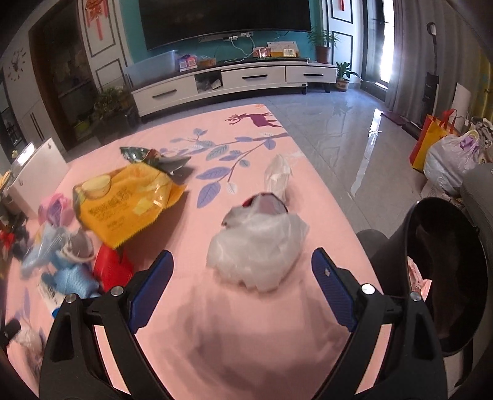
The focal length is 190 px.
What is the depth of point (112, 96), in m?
1.351
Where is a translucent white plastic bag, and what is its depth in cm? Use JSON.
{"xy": [255, 253], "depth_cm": 12.3}
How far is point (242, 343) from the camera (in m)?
0.121
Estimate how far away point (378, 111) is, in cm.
142.4
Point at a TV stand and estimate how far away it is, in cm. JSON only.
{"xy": [250, 74], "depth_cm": 147.4}
